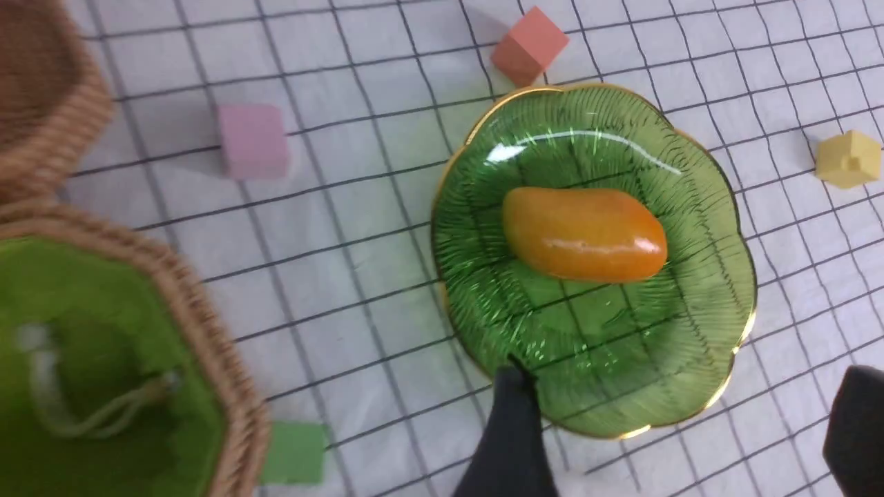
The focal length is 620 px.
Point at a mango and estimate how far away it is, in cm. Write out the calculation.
Location: (583, 234)
Edges: (505, 234), (666, 237)
Span in pixels = sqrt((666 - 505)^2 + (237 - 234)^2) = 161 px
Real span ≈ 10.6 cm
Depth = focal length * real span / span in pixels = 620 * 10.6 / 161 = 40.8 cm
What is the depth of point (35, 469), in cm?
31.3
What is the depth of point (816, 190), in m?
0.550
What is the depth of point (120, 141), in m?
0.365
